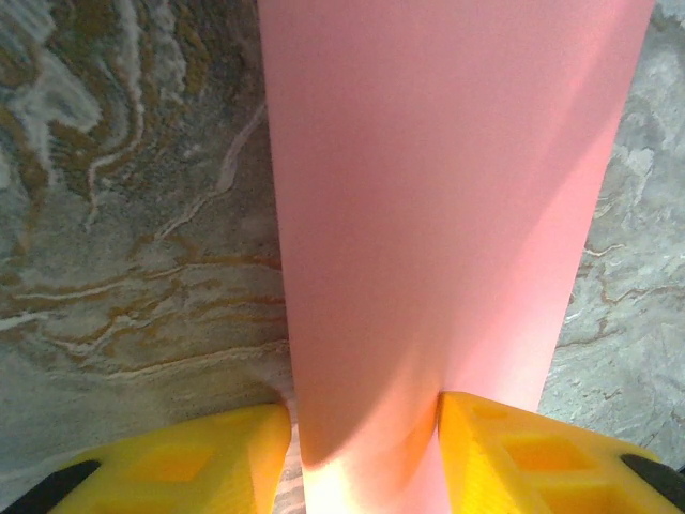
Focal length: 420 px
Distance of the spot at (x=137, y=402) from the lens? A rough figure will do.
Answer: 7 cm
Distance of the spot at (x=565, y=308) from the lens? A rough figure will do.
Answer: 12 cm
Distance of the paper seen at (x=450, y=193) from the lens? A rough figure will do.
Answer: 8 cm
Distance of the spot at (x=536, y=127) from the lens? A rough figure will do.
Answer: 8 cm
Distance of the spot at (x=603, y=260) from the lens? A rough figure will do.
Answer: 12 cm
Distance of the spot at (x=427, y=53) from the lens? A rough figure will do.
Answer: 7 cm
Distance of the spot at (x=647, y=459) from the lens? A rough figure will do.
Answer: 6 cm
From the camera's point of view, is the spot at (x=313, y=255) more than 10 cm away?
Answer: no
